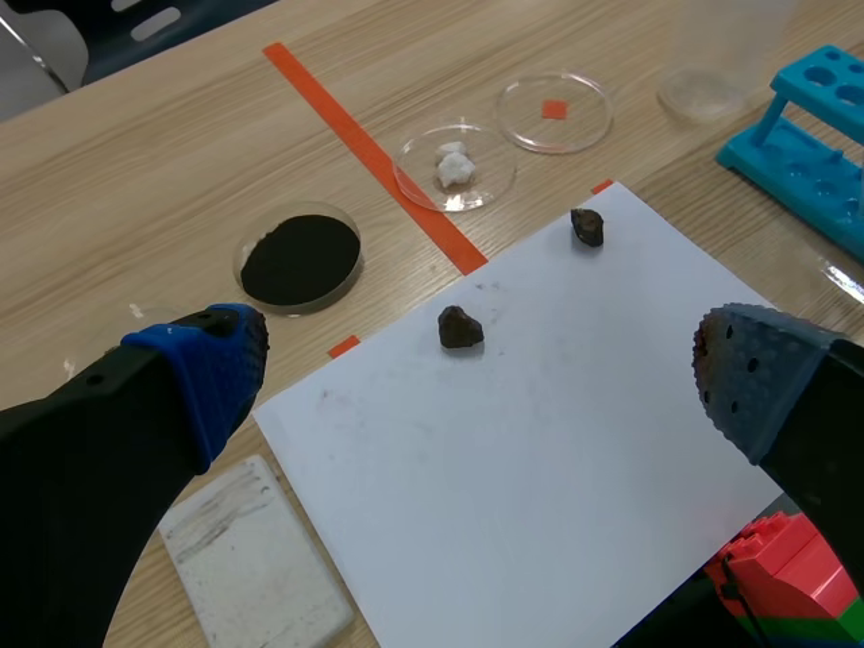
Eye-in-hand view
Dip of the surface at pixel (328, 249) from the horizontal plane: 2°
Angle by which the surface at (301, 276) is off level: 2°
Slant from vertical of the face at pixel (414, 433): 90°
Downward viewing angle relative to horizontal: 60°
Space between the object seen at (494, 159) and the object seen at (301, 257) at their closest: 0.05 m
